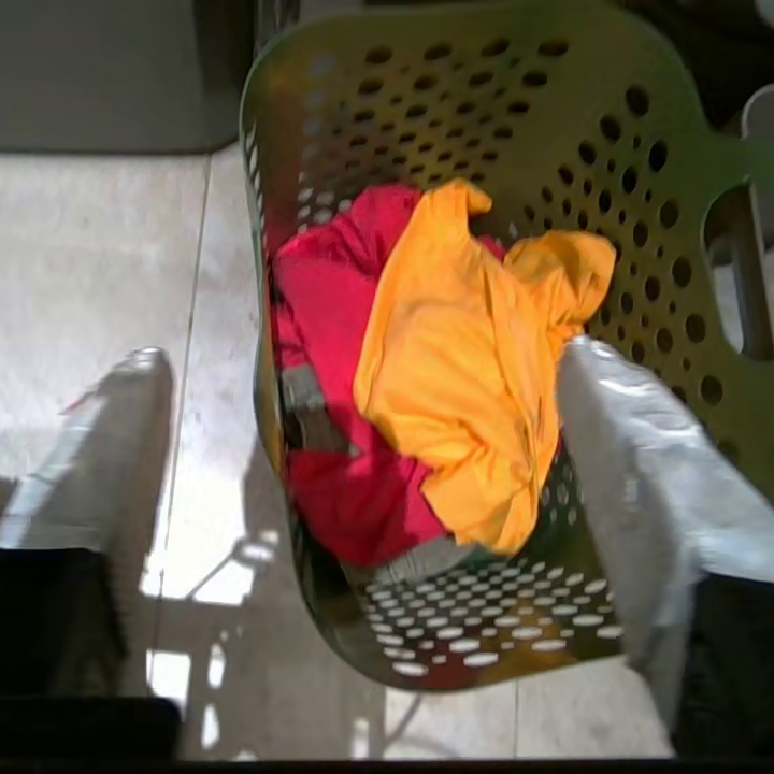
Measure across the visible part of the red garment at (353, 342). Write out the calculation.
Actual span ≈ 29.5 cm
Endpoints: (343, 211), (370, 565)
Span in the image = √((370 - 343)² + (565 - 211)²) = 355 px
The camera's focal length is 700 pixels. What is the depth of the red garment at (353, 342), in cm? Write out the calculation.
Distance = focal length × actual span / span in the image = 700 × 29.5 / 355 = 58.2 cm
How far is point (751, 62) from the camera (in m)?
0.452
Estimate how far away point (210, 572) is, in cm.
63.5
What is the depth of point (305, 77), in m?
0.440
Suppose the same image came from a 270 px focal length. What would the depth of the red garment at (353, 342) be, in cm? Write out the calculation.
Distance = focal length × actual span / span in the image = 270 × 29.5 / 355 = 22.4 cm
